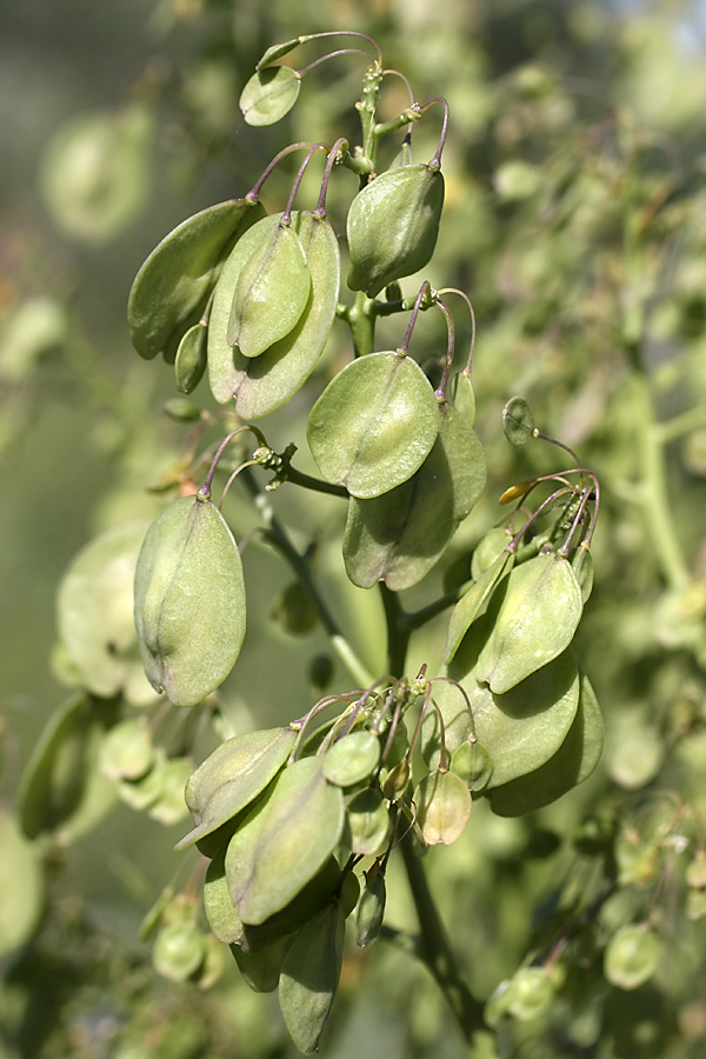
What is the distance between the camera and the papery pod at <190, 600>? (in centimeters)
~15 cm
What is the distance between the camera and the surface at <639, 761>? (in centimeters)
~21 cm
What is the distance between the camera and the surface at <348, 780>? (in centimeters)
~14 cm
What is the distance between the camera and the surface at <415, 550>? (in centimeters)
~15 cm
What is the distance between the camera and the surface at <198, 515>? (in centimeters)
~15 cm
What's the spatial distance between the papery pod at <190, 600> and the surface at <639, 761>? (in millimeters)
~88 mm
